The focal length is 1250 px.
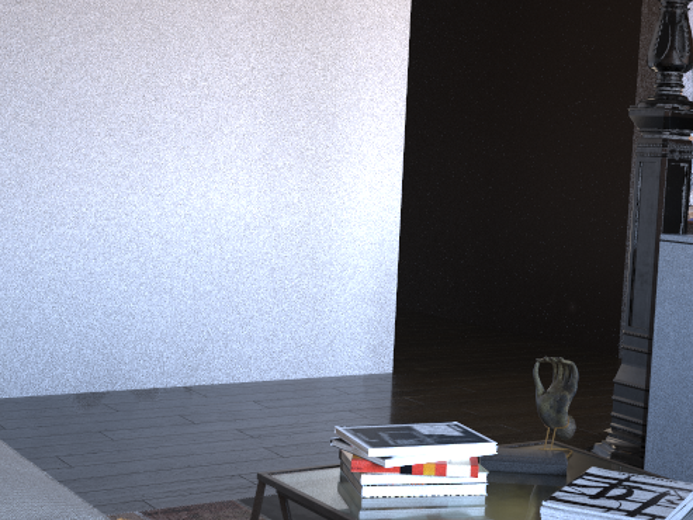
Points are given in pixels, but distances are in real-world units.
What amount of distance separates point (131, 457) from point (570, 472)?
6.71ft

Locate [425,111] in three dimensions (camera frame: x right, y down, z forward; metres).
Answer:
(0.54, -1.01, 8.48)

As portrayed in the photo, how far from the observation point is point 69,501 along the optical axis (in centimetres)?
243

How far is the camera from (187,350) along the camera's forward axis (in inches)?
217

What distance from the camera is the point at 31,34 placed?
16.5 feet

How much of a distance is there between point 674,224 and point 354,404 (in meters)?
1.65

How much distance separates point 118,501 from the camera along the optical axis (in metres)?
3.70

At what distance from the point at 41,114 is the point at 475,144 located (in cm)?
354

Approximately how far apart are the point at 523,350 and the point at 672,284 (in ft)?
10.0

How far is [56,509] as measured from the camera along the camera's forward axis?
2363mm

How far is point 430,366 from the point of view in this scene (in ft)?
20.7

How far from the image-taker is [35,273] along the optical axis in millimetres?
5140

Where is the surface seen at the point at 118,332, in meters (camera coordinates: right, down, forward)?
(-0.95, 0.31, 5.34)

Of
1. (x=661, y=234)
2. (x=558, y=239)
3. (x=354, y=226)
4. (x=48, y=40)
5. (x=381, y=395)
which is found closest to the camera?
(x=661, y=234)

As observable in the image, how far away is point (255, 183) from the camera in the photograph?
18.4 feet

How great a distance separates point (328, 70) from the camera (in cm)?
574

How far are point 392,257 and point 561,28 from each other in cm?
211

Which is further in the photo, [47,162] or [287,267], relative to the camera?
[287,267]

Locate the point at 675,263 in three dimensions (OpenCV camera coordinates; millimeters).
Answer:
(1057, 11, 3939)

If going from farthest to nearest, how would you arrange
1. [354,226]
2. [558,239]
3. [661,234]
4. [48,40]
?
[558,239], [354,226], [48,40], [661,234]

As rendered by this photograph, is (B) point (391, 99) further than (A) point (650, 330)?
Yes

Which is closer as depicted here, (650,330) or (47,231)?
(650,330)

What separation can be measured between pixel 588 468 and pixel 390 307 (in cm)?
345
